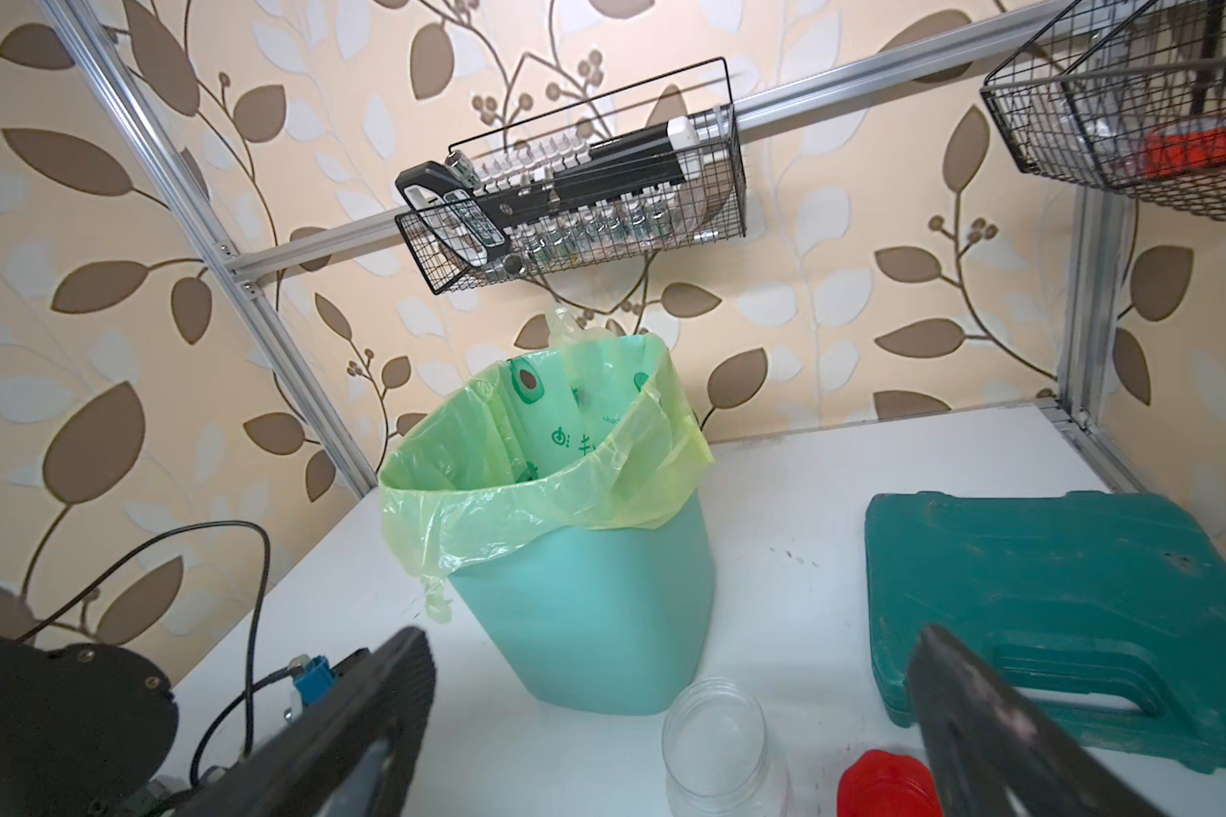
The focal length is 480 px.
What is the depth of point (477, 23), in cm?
57.7
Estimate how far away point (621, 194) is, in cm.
47.2
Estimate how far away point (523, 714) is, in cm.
45.9
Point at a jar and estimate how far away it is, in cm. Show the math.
Position in the image: (721, 752)
Edges: (664, 758), (777, 745)
Size in pixels = √((777 - 664)² + (758 - 745)²) = 114 px
Physical size ≈ 6.7 cm
Distance = focal length · physical size / size in pixels = 480 · 6.7 / 114 = 28.2 cm
